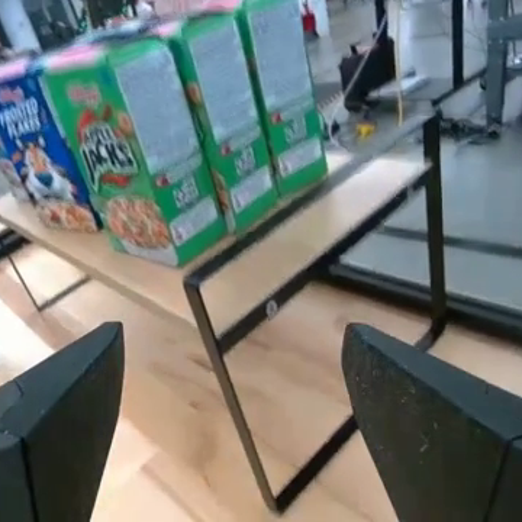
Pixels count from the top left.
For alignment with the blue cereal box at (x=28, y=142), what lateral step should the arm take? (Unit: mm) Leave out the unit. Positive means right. -134
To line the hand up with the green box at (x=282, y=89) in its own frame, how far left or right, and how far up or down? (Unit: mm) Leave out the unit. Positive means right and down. [43, -55]
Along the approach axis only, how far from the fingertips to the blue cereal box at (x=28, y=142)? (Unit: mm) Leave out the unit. 262
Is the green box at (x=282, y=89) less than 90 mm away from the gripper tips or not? No
